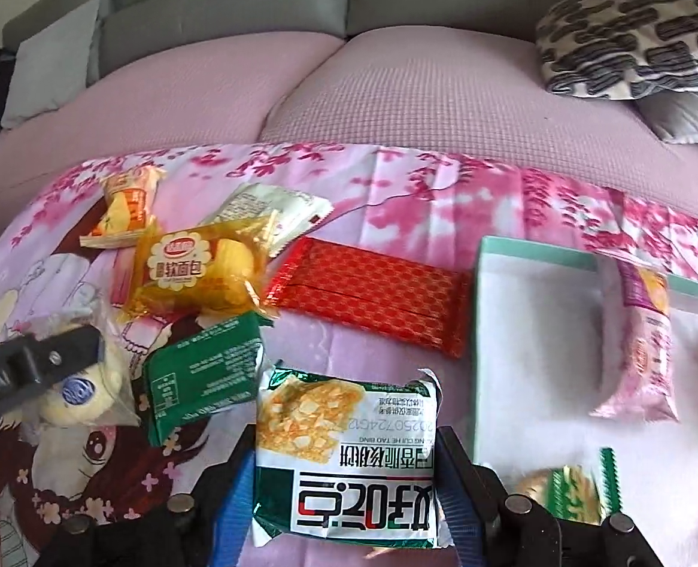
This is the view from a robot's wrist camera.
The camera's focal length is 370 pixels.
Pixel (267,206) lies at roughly twenty-five centimetres from the camera.
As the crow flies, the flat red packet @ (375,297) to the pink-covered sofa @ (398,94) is twenty-nine centimetres.
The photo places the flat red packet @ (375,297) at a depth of twenty-one centimetres.
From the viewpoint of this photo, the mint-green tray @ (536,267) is twenty-one centimetres away.
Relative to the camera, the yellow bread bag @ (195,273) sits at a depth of twenty centimetres.
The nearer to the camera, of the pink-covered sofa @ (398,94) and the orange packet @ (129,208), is the orange packet.
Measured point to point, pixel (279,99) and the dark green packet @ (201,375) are forty-six centimetres apart.
